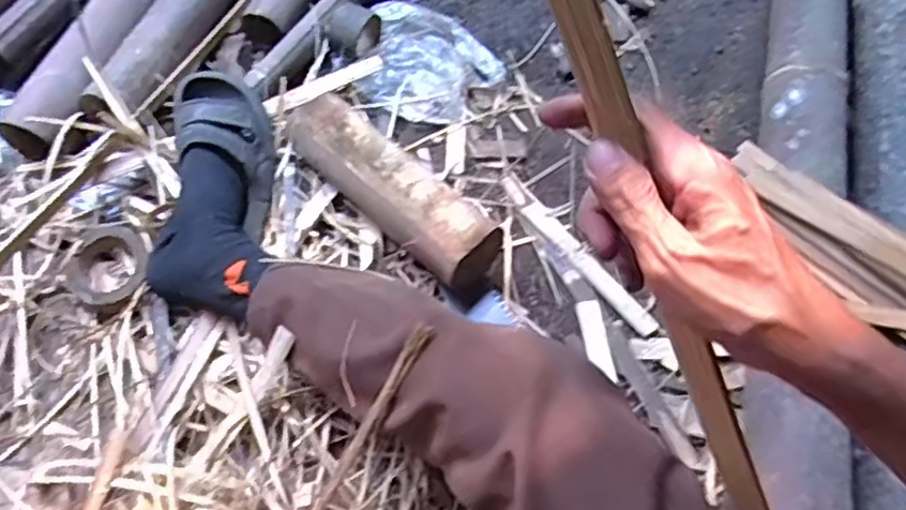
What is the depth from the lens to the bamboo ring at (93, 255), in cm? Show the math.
Edge pixels: (104, 226), (104, 309)
Physical size across the view ≈ 9.2 cm
Size in the image = 309 - 226 = 83 px
Focal length ≈ 660 px
Depth = focal length · physical size / size in the image = 660 · 9.2 / 83 = 73.2 cm
